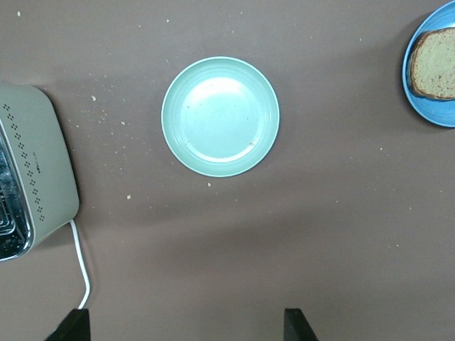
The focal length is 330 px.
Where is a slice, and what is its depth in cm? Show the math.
Location: (442, 66)
Edge pixels: (443, 29), (443, 99)
Apparent size = 99 - 29 = 70 px
True size ≈ 10.8 cm
Distance from the camera = focal length · true size / apparent size = 330 · 10.8 / 70 = 50.9 cm
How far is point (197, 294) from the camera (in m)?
0.659
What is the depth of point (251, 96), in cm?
55.6
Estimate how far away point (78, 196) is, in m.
0.613
